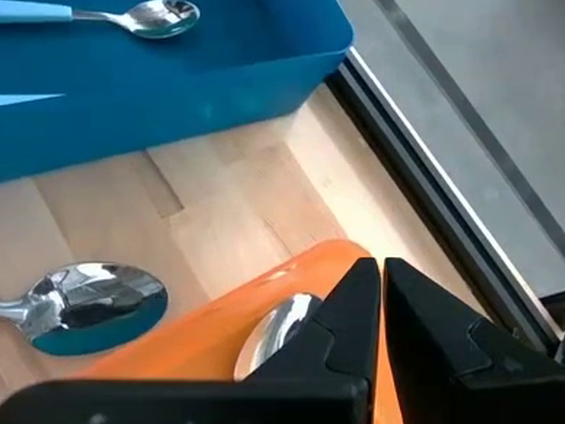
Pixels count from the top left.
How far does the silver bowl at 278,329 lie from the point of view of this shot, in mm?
About 220mm.
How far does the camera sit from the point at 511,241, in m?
About 1.387m.
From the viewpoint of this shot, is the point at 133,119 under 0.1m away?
Nope.
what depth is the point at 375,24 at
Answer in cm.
About 161.3cm.
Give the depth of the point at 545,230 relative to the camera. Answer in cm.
About 144.2cm.
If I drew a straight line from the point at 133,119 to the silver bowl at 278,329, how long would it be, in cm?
About 11.9cm.
